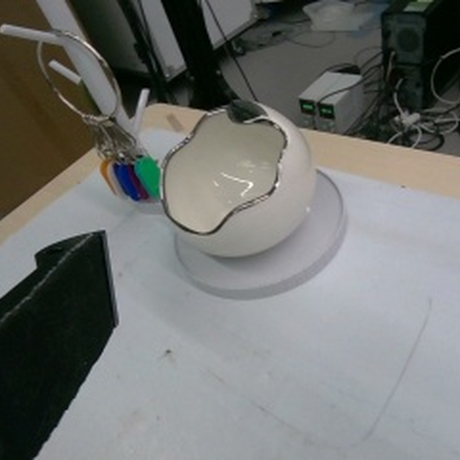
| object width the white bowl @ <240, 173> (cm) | 12 |
